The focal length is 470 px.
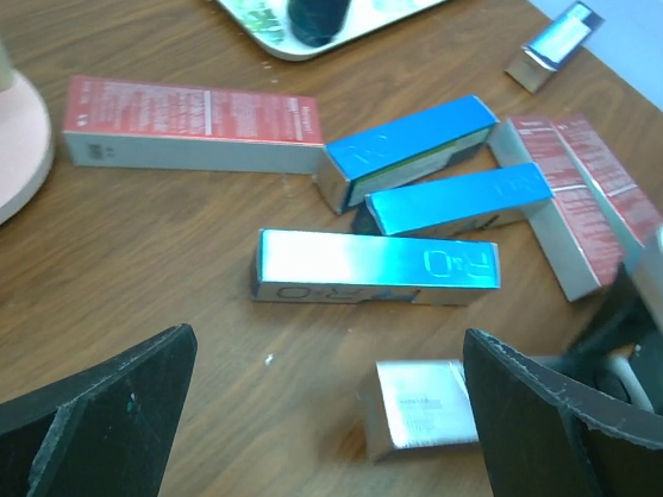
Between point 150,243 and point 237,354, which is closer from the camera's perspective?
point 237,354

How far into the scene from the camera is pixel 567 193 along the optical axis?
441mm

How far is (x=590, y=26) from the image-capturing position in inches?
23.85

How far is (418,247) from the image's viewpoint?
35.7 cm

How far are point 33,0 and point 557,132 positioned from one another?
1.731ft

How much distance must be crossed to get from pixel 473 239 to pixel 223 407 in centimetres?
26.9

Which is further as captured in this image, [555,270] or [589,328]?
[555,270]

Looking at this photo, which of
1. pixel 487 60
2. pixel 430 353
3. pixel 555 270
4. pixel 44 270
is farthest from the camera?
pixel 487 60

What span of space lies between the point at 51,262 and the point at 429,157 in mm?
317

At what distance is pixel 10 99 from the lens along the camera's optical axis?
35.6 centimetres

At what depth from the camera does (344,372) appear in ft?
1.14

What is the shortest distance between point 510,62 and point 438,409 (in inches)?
19.36

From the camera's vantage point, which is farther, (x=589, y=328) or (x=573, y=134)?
(x=573, y=134)

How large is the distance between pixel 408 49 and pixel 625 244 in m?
0.32

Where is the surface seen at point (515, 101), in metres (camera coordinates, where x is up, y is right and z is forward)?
(0.179, 0.224, 0.556)

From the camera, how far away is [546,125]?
0.48 m

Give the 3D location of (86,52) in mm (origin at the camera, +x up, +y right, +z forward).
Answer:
(177, -221, 430)

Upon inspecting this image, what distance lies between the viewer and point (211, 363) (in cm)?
32.8

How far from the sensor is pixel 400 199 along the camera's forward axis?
377 mm

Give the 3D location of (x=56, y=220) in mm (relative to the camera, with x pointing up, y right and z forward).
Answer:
(20, -203, 350)

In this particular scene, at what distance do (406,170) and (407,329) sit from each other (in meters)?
0.14

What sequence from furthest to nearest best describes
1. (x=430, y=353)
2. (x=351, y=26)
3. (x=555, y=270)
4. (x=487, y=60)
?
(x=487, y=60)
(x=351, y=26)
(x=555, y=270)
(x=430, y=353)

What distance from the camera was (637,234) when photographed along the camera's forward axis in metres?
0.44
